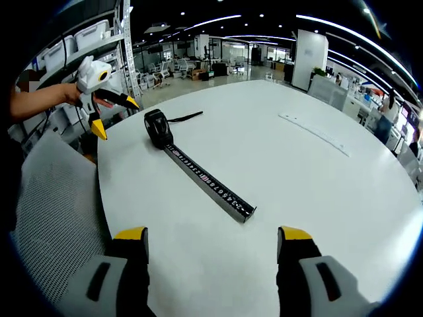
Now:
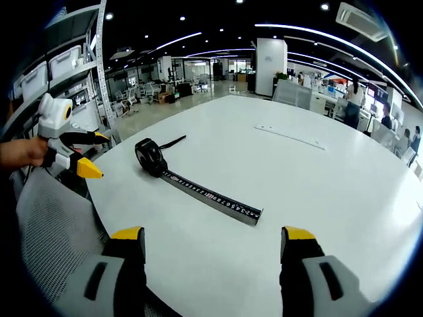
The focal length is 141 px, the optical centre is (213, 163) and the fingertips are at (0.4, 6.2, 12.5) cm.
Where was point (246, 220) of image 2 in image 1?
[236, 215]
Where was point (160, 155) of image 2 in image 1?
[166, 127]
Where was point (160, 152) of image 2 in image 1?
[167, 125]
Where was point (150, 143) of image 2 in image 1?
[157, 114]
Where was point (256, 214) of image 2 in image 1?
[247, 211]
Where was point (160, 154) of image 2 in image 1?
[166, 126]
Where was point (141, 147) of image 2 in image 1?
[149, 117]
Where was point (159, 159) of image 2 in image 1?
[165, 131]
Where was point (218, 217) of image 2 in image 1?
[207, 203]
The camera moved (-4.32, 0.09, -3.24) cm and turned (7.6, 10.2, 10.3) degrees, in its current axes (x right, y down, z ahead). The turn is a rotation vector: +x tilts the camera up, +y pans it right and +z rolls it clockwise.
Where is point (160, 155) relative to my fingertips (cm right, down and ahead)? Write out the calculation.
Same point in image 1: (166, 127)
Lens distortion: small
Without the rotation = (166, 127) rotated by (-7.6, -10.2, -10.3) degrees = (133, 156)
Disparity in x = 133 - 160 = -27 px
Pixels from centre = 133 - 213 = -80 px
Depth = (focal length · move right - pixels from centre · move ahead) / disparity = (141 · (-4.32) - (-80) · (-3.24)) / (-27) = (-609.12 - 259.2) / (-27) = -868.32 / (-27) = 32.2 cm
Right of the camera ≈ -12.9 cm
Down from the camera ≈ -1.9 cm
Offset = (right, down, depth) - fingertips = (-12.9, -1.9, 32.2) - (0.4, 6.2, 12.5) = (-13.3, -8.1, 19.7) cm
If I closed now, would that point be between the fingertips? no
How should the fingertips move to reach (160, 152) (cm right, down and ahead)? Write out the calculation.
Same point in image 1: (167, 125)
Lens distortion: small
Without the rotation = (167, 125) rotated by (-7.6, -10.2, -10.3) degrees = (134, 154)
Disparity in x = 134 - 160 = -26 px
Pixels from centre = 134 - 213 = -79 px
Depth = (focal length · move right - pixels from centre · move ahead) / disparity = (141 · (-4.32) - (-79) · (-3.24)) / (-26) = (-609.12 - 255.96) / (-26) = -865.08 / (-26) = 33.3 cm
Right of the camera ≈ -13.2 cm
Down from the camera ≈ -2.6 cm
Offset = (right, down, depth) - fingertips = (-13.2, -2.6, 33.3) - (0.4, 6.2, 12.5) = (-13.6, -8.8, 20.8) cm
If I closed now, would that point be between the fingertips? no
